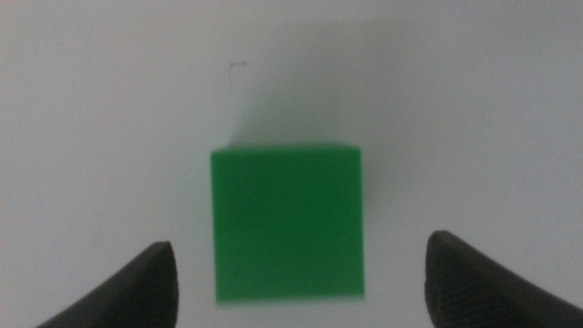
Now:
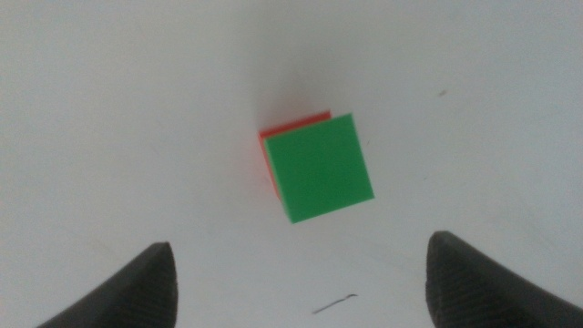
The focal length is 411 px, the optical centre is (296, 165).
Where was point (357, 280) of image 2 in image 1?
out of view
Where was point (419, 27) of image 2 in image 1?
out of view
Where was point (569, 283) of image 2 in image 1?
out of view
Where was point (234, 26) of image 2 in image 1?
out of view
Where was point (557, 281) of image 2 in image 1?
out of view
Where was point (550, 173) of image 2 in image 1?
out of view
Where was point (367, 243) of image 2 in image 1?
out of view
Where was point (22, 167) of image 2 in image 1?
out of view
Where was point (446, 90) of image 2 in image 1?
out of view
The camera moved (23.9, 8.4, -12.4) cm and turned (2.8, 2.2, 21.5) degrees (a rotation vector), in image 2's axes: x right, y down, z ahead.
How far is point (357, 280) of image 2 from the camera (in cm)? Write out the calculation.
Same point in image 1: out of view, so can't triangulate
Depth by eye ~ 33.0 cm
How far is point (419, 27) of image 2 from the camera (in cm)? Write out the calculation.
Same point in image 1: out of view, so can't triangulate
Depth by eye ~ 33.2 cm
